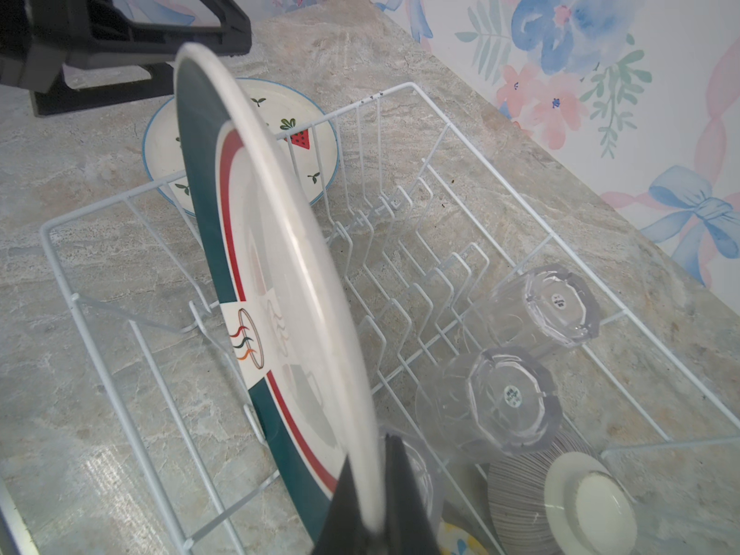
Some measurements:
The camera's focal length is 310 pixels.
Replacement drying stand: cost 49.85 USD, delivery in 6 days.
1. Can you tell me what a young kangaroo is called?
A joey.
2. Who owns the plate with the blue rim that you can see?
I can't tell that from the photo.
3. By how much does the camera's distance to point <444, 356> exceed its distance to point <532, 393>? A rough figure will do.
roughly 5 inches
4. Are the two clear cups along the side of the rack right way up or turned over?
They are turned over, with their bases facing up towards me.
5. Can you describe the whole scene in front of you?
A white wire dish rack stands on a mottled grey-beige countertop, holding clear cups and some dishware, with a large plate with a dark green and red border close to my camera. Another plate with a blue rim and a small red fruit design lies on the counter behind the rack. The wall beside the counter has a pattern of pastel flowers and ribbons.
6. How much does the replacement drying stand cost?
The replacement drying stand costs 49.85 USD.
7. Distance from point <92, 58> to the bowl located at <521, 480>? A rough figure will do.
roughly 13 inches
